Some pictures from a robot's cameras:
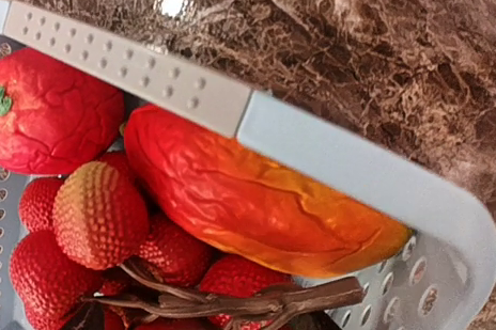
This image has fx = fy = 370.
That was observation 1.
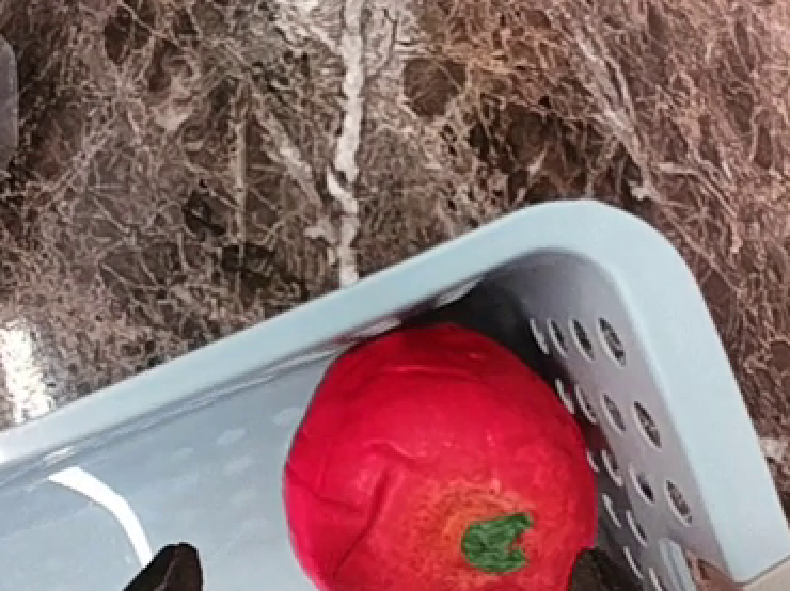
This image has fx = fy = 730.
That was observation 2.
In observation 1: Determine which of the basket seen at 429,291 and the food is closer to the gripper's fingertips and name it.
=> the basket
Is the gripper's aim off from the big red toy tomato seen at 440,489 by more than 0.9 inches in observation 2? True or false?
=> false
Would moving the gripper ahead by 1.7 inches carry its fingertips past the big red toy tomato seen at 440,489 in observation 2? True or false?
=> true
